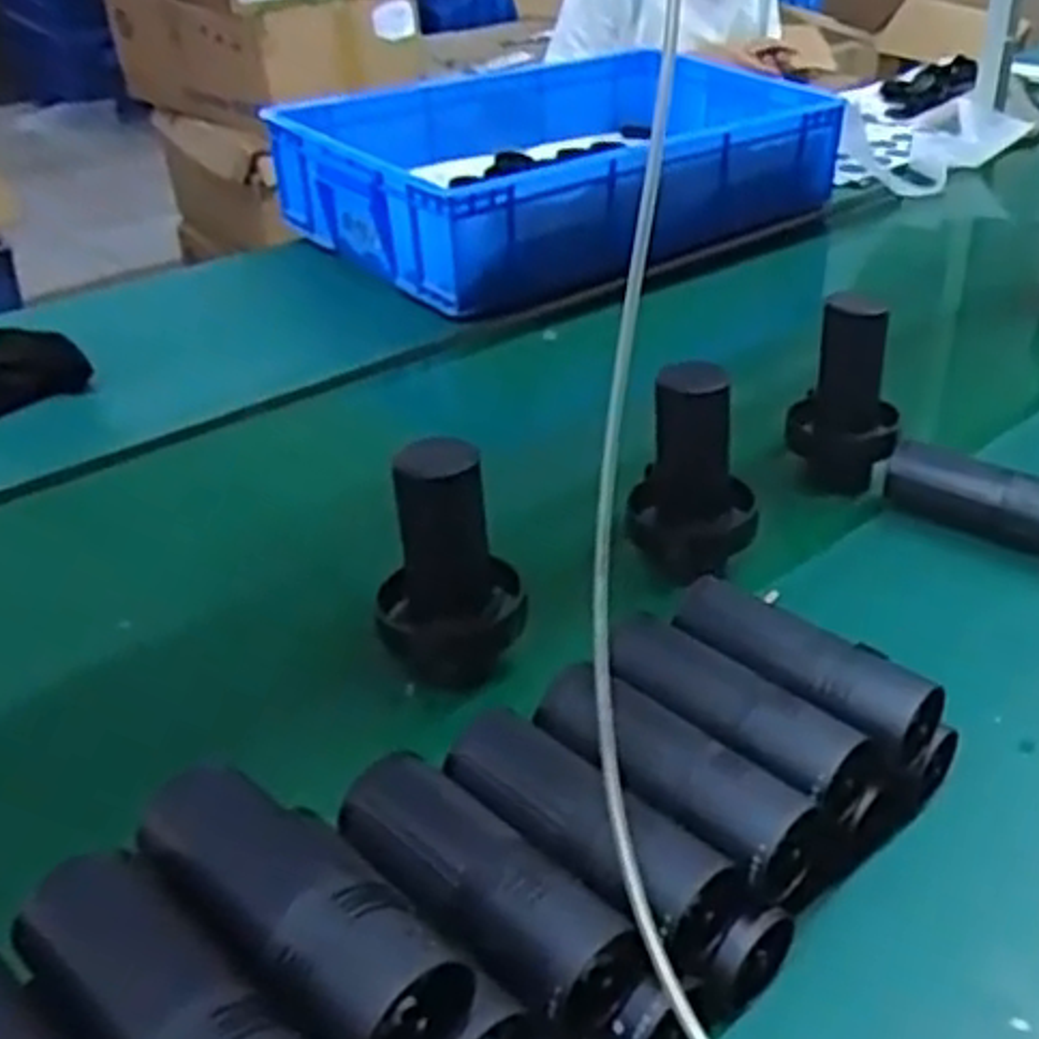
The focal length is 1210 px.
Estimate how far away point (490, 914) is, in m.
0.550
